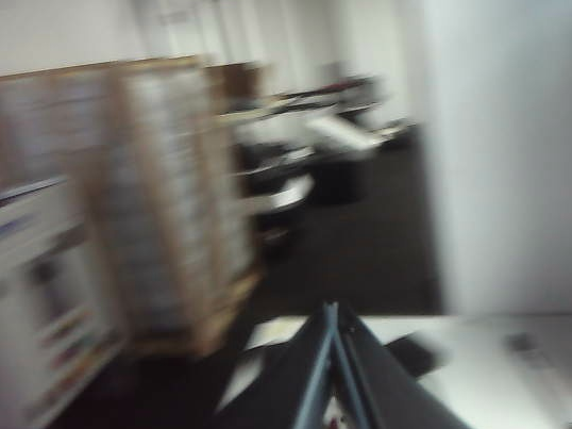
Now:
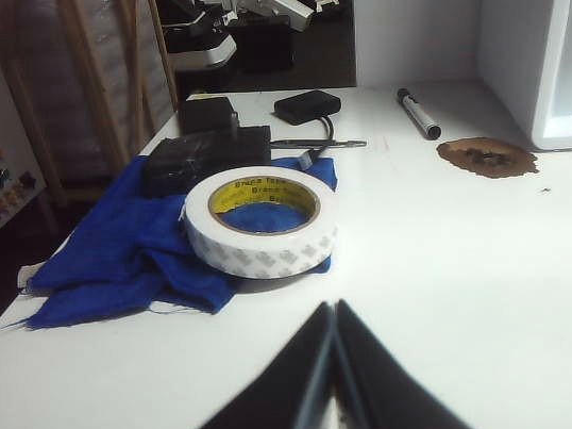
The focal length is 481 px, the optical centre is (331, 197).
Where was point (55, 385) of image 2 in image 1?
out of view
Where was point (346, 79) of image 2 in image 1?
[416, 210]
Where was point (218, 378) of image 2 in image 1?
out of view
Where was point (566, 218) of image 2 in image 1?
out of view
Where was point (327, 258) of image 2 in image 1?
out of view
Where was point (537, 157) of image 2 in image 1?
out of view
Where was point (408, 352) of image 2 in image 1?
out of view
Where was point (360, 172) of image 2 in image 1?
out of view
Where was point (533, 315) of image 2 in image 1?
out of view
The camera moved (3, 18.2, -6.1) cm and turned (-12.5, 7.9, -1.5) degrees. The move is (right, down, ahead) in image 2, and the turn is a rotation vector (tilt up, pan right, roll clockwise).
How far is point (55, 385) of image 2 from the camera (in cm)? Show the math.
Match in image 1: out of view, so can't triangulate
Depth by eye ~ 30.4 cm
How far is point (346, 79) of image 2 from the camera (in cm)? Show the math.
Match in image 1: (416, 210)
Lens distortion: small
Corrected for the turn = (416, 210) rotated by (12.5, -7.9, 1.5) degrees = (350, 106)
Disparity in y = 106 - 79 = 27 px
Pixels from centre = 106 - 197 = -91 px
Depth = (focal length * move down - pixels from centre * move ahead) / disparity = (481 * 18.2 - (-91) * (-6.1)) / 27 = (8754.2 - 555.1) / 27 = 8199.1 / 27 = 303.7 cm
